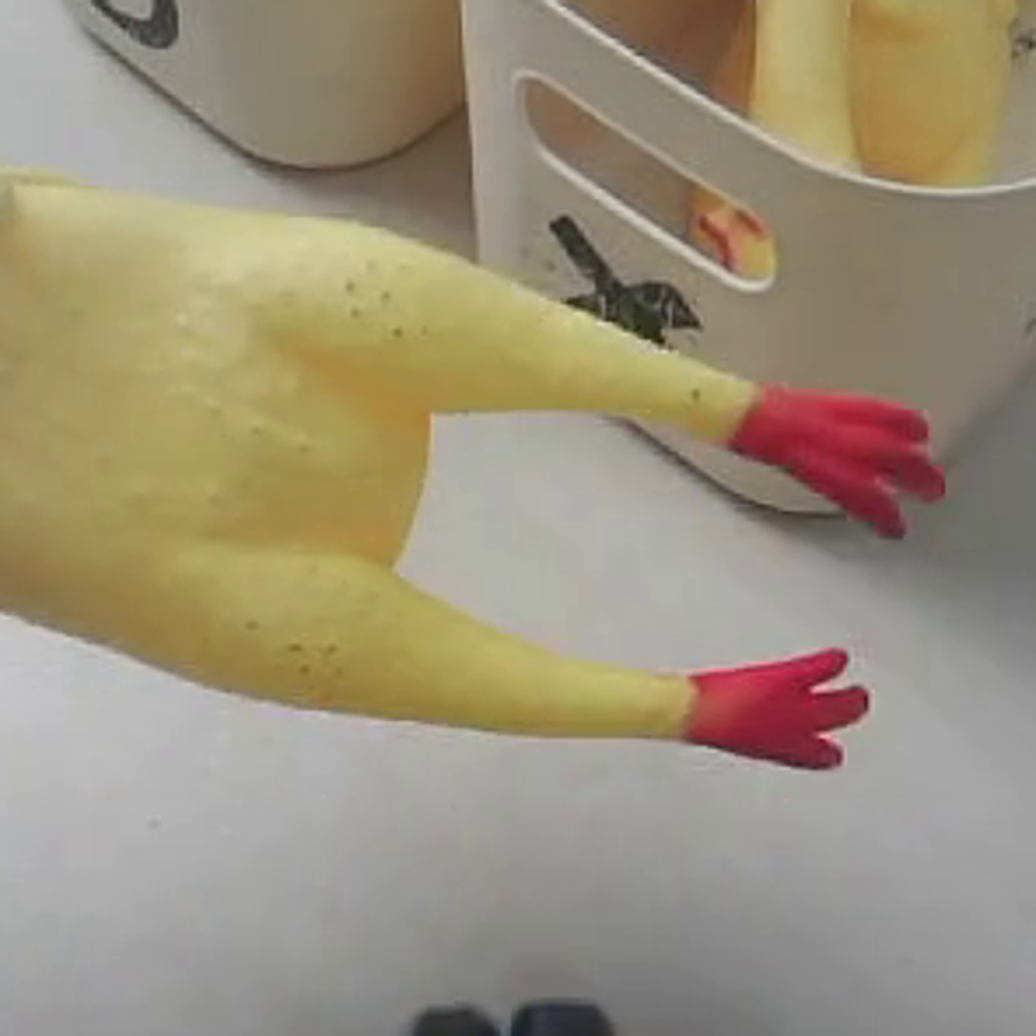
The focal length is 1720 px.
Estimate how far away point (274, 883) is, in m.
0.438
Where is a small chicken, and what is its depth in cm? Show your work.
Position in the image: (127, 421)
Opposite edges: (154, 662), (285, 219)
Size in the image = sqrt((285 - 154)^2 + (662 - 219)^2) = 462 px
Real size: about 6.1 cm
Depth = focal length * real size / size in the image = 1720 * 6.1 / 462 = 22.7 cm
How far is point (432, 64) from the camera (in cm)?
51.8
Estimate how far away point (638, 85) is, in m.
0.379
